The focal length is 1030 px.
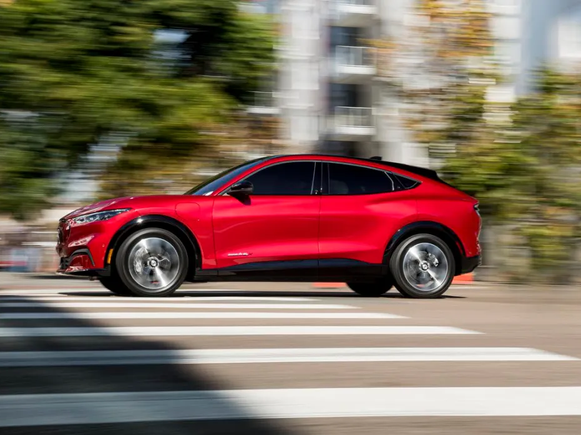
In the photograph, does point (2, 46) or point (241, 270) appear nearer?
point (241, 270)

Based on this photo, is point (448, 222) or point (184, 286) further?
point (184, 286)

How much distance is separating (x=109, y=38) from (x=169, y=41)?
123 centimetres

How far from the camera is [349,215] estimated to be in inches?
436

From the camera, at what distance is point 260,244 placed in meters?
10.8

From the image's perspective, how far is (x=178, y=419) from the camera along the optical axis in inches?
158

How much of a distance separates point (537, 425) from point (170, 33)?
14.7m

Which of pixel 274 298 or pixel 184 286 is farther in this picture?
pixel 184 286

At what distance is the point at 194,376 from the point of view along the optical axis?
5097mm

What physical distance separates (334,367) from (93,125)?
11.3 metres

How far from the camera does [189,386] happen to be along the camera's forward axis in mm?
4820

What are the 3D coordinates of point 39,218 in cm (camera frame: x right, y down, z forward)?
(-405, 2, 1670)

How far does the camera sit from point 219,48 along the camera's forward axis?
60.1 ft

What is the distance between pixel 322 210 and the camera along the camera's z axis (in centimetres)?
1101

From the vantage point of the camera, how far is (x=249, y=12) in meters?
18.8

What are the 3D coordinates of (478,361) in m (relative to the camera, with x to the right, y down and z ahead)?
(1.05, 0.81, 5.75)

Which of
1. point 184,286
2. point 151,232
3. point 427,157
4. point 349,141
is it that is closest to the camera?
point 151,232

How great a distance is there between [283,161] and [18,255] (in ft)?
27.4

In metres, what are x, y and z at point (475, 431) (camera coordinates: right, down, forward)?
(0.69, 0.81, 3.87)

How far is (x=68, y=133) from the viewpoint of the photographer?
52.8ft

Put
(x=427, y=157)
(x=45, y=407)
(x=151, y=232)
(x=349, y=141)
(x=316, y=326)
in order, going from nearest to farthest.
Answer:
(x=45, y=407) < (x=316, y=326) < (x=151, y=232) < (x=427, y=157) < (x=349, y=141)

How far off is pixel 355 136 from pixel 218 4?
28829 millimetres

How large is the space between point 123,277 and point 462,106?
789 cm
